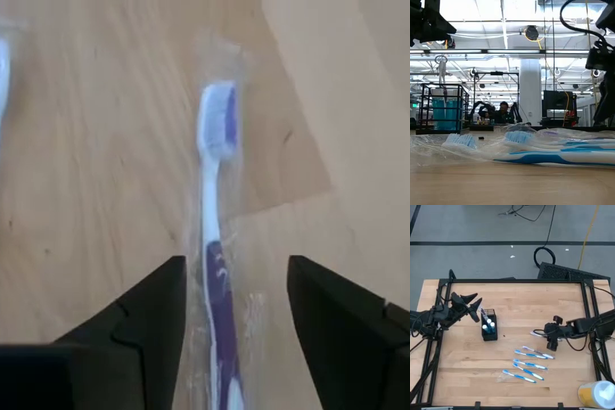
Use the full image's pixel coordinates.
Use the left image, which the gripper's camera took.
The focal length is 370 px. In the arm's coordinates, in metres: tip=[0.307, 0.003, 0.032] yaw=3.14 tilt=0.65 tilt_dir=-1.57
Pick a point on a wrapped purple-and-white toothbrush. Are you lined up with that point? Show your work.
Wrapped purple-and-white toothbrush: pixel (211, 195)
Where the gripper would land if it went straight down: (227, 279)
Error right in the image ≈ -0.006 m
Error up in the image ≈ 0.034 m
Image right, in the arm's axes = (cos(yaw), sin(yaw)) = (cos(3.14), sin(3.14)) = (-1.000, 0.002)
Image up, in the arm's axes = (-sin(yaw), cos(yaw)) = (-0.002, -1.000)
Move = error right · image right + error up · image up = -0.006 · (-1.000, 0.002) + 0.034 · (-0.002, -1.000) = (0.006, -0.034) m
Target = tip + move = (0.307, 0.003) + (0.006, -0.034) = (0.313, -0.031) m
Length of the move = √(0.006² + (-0.034)²) = 0.035 m
Lined up (within 0.02 m)? 0.035 ≥ 0.02, so no
